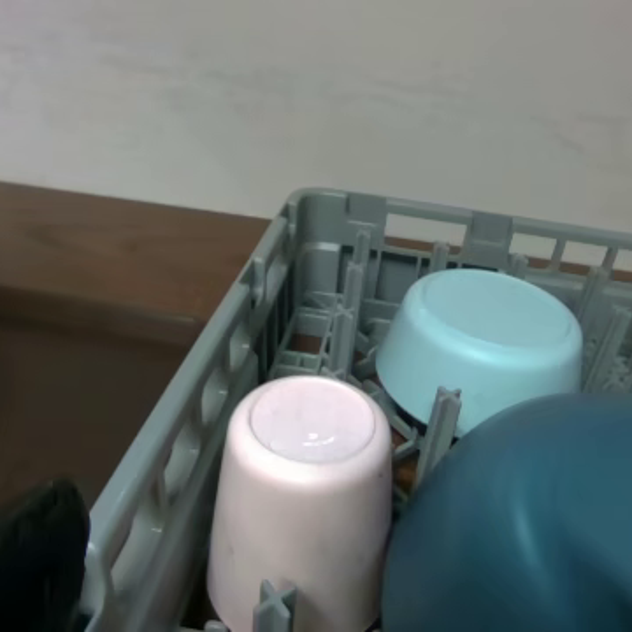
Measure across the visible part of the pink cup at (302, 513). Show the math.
True size ~ 7.2 cm
Edges: (295, 586), (316, 378)
Size in the image = sqrt((316 - 295)**2 + (586 - 378)**2) = 209 px
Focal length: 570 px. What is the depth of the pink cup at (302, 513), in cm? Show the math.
Distance from the camera = focal length * true size / size in the image = 570 * 7.2 / 209 = 19.6 cm
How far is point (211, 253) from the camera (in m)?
0.537
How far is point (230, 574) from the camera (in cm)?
20.0
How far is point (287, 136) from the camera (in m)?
0.578
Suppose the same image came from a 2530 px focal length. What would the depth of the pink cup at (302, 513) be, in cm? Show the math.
Distance from the camera = focal length * true size / size in the image = 2530 * 7.2 / 209 = 87.2 cm
